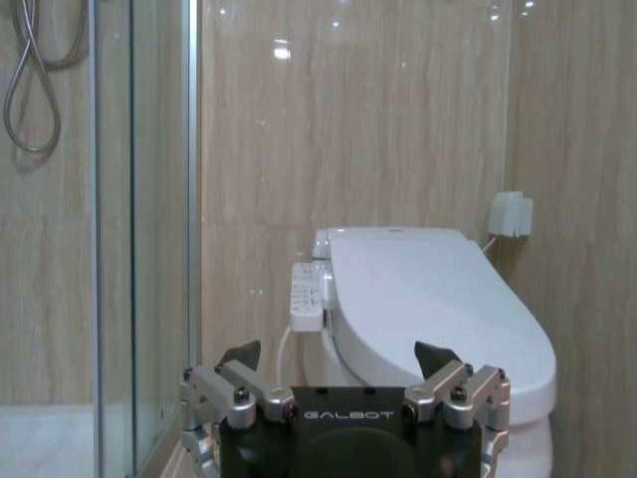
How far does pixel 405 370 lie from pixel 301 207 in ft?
2.232

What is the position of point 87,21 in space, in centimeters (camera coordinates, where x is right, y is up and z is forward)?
(-71.9, 51.9, 98.3)

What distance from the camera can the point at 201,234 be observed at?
1.065 metres

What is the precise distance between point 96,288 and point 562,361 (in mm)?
1143

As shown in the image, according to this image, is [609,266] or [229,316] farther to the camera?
[229,316]

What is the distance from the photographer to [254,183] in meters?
1.068

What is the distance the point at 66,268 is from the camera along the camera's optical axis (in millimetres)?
1002

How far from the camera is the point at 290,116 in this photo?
1072 mm

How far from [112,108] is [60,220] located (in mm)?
557

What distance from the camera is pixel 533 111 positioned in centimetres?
100.7

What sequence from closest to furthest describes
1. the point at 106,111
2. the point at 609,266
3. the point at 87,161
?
1. the point at 106,111
2. the point at 609,266
3. the point at 87,161

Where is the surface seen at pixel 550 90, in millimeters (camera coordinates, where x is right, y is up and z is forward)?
(682, 347, 944)

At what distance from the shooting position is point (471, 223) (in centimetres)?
115.3

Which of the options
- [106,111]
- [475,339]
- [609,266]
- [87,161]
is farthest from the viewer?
[87,161]

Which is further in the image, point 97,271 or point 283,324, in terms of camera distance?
point 283,324

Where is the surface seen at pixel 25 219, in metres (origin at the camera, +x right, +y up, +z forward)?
(-0.910, 0.062, 0.986)

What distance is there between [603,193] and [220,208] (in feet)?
3.494

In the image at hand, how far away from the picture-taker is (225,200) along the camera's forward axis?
106.2cm

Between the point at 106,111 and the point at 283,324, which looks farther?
the point at 283,324

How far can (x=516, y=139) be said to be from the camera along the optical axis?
1.083 m

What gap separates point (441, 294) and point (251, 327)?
65.9 cm

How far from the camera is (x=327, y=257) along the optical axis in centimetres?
85.4

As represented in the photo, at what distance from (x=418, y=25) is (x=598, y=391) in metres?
0.963
